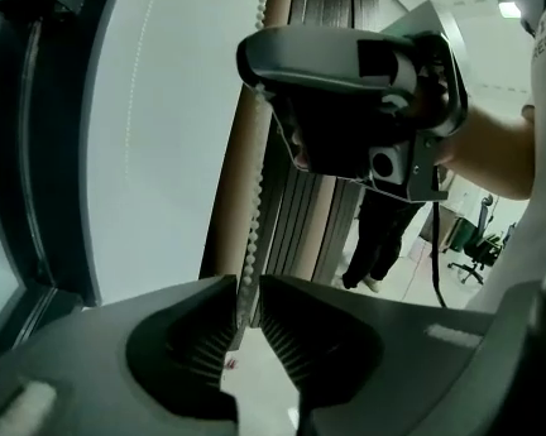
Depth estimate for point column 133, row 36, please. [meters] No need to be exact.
0.16 m.
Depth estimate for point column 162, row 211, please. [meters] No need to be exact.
0.33 m.
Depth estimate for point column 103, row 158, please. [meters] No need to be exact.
0.23 m.
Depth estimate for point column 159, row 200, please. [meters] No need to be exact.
0.31 m.
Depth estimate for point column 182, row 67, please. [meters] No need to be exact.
0.22 m.
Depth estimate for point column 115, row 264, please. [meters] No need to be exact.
0.34 m.
